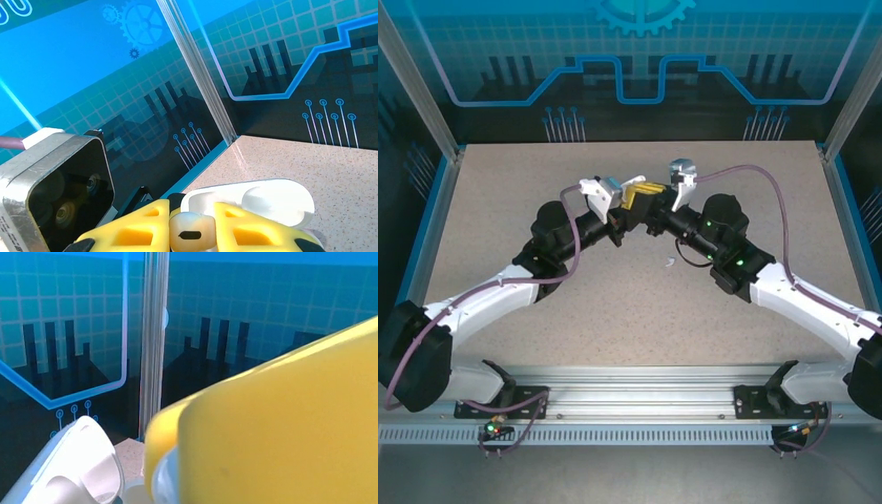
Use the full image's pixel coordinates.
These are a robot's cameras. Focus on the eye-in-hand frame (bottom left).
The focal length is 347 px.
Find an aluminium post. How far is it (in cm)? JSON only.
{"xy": [155, 324], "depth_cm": 77.6}
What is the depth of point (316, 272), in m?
0.577
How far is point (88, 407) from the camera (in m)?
0.722
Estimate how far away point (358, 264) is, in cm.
53.9
